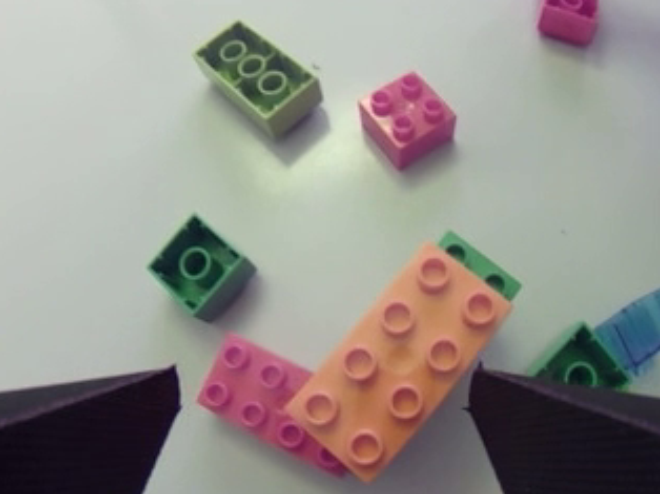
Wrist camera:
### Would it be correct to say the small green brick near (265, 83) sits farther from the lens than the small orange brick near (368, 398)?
Yes.

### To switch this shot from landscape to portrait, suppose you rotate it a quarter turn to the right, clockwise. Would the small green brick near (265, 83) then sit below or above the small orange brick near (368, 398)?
Above.

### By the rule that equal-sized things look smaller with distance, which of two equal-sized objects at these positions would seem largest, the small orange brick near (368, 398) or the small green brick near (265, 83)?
The small orange brick.

